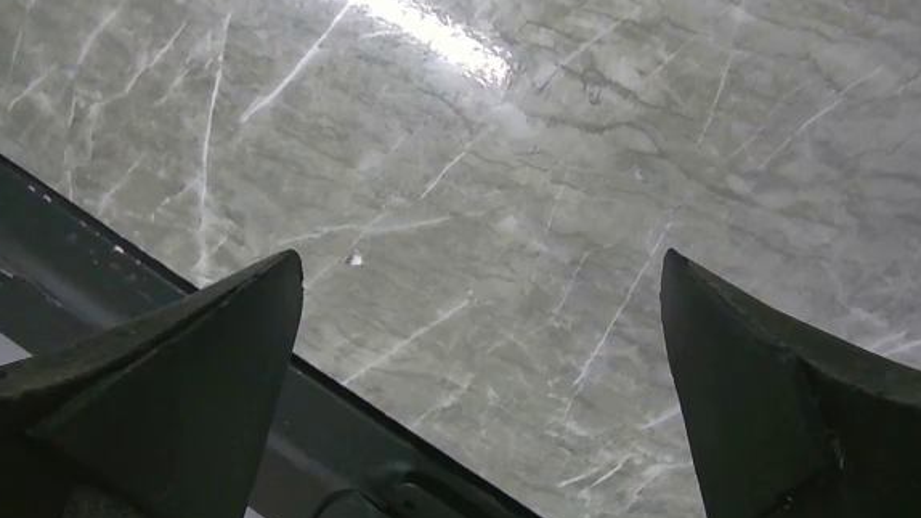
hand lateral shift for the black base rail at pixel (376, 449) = 6.0 centimetres to the left
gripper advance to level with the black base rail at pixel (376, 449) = 2.4 centimetres
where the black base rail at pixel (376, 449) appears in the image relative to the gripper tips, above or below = below
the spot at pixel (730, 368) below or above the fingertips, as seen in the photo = below
